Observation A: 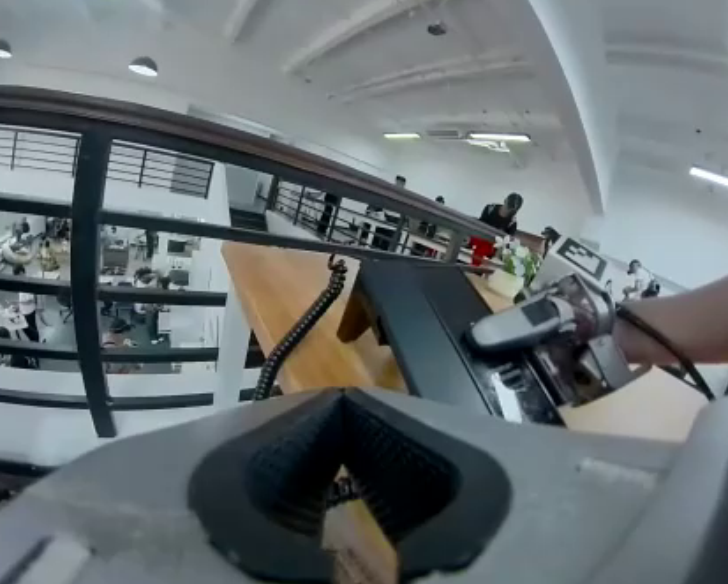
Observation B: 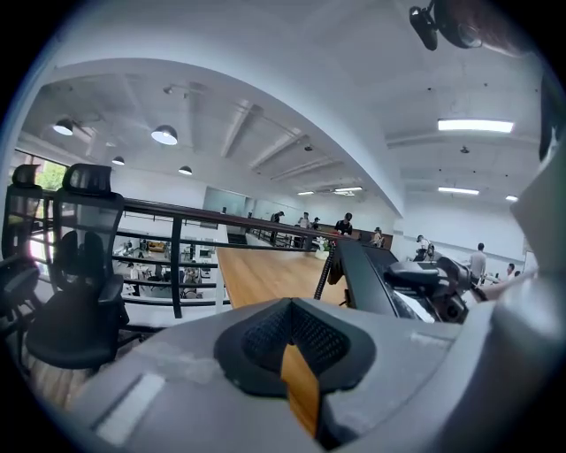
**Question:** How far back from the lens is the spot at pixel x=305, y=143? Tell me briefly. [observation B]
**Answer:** About 374 cm.

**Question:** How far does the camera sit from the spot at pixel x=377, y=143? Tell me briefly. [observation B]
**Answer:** About 238 cm.

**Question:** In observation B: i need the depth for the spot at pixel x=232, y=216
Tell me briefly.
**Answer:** Roughly 105 cm.

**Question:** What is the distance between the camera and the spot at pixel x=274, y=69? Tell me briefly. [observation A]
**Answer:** Estimated at 461 cm.

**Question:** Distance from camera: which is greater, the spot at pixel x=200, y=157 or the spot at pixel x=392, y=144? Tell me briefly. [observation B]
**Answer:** The spot at pixel x=200, y=157 is further.

